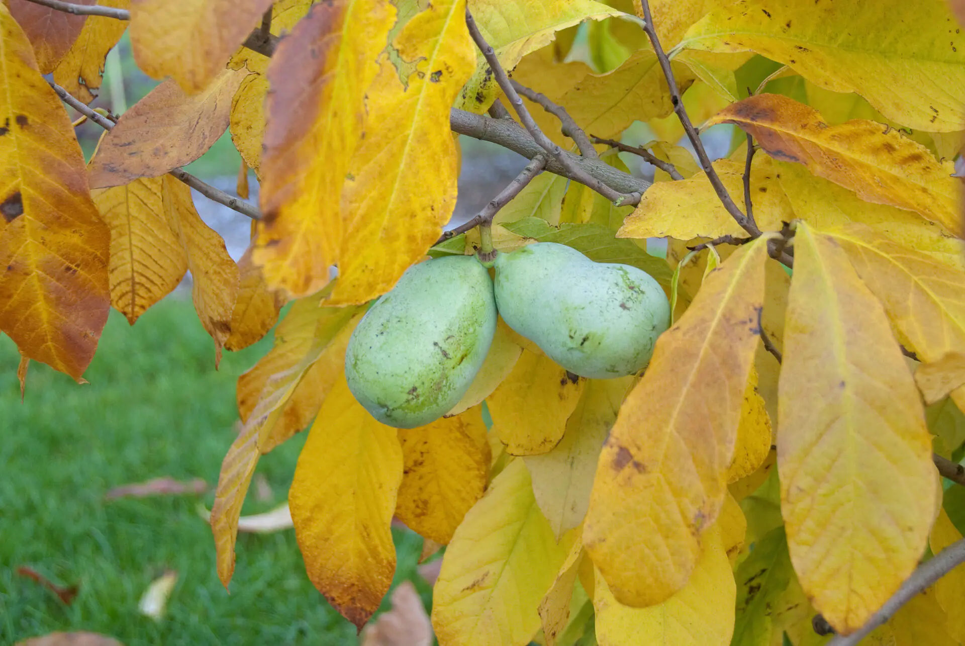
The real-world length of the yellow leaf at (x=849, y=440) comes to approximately 7in.
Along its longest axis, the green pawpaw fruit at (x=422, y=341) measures 4in.
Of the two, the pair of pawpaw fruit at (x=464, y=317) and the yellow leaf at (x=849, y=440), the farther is the pair of pawpaw fruit.
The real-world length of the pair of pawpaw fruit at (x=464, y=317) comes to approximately 6in.
